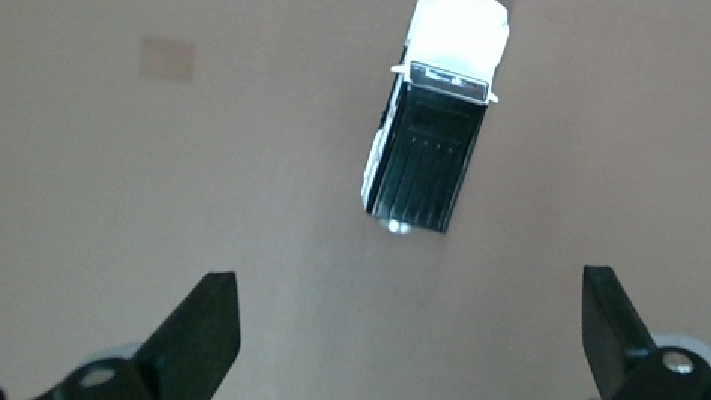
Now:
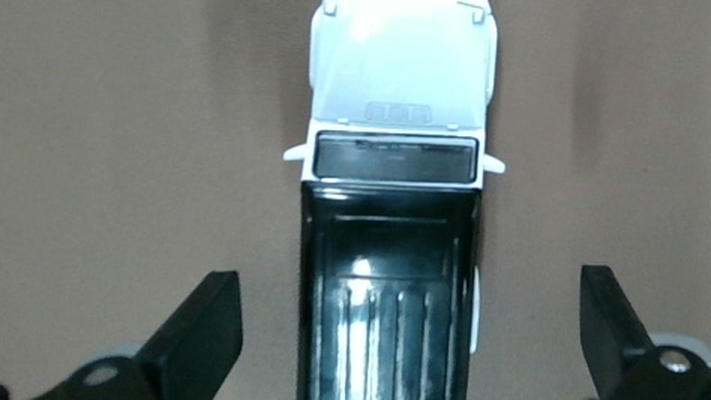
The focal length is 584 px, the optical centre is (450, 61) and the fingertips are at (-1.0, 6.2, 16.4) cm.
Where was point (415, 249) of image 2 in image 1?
[449, 126]
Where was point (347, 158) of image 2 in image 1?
[425, 76]
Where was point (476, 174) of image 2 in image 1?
[485, 98]
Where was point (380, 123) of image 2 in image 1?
[443, 65]
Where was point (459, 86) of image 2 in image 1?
[489, 58]
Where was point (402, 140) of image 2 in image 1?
[453, 75]
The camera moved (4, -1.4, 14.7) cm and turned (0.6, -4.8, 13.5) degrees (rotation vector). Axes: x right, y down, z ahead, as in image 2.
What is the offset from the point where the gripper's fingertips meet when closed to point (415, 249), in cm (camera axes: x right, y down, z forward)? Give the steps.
Match in image 1: (449, 126)
Lens distortion: small
Without the rotation = (449, 126) rotated by (-0.6, 4.8, -13.5) degrees = (514, 125)
Disparity in y = 125 - 249 = -124 px
Pixels from centre = 125 - 61 = 64 px
Depth = (focal length · move down - pixels from centre · move ahead) / disparity = (584 · (-1.4) - 64 · 14.7) / (-124) = (-817.6 - 940.8) / (-124) = -1758.4 / (-124) = 14.2 cm
Right of the camera = (x - centre x) · depth / focal length = (415 - 450) · 14.2 / 584 = -0.9 cm
Down from the camera = (y - centre y) · depth / focal length = (249 - 61) · 14.2 / 584 = 4.6 cm
Offset = (right, down, depth) - fingertips = (-0.9, 4.6, 14.2) - (-1.0, 6.2, 16.4) = (0.1, -1.6, -2.2) cm
Between the fingers? no
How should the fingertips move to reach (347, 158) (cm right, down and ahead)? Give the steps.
Match in image 1: (425, 76)
Lens distortion: small
Without the rotation = (425, 76) rotated by (-0.6, 4.8, -13.5) degrees = (478, 82)
Disparity in x = 478 - 347 = 131 px
Pixels from centre = 478 - 450 = 28 px
Depth = (focal length · move right - pixels from centre · move ahead) / disparity = (584 · 4 - 28 · 14.7) / 131 = (2336 - 411.6) / 131 = 1924.4 / 131 = 14.7 cm
Right of the camera = (x - centre x) · depth / focal length = (347 - 450) · 14.7 / 584 = -2.6 cm
Down from the camera = (y - centre y) · depth / focal length = (158 - 61) · 14.7 / 584 = 2.4 cm
Offset = (right, down, depth) - fingertips = (-2.6, 2.4, 14.7) - (-1.0, 6.2, 16.4) = (-1.6, -3.8, -1.7) cm
Between the fingers? no
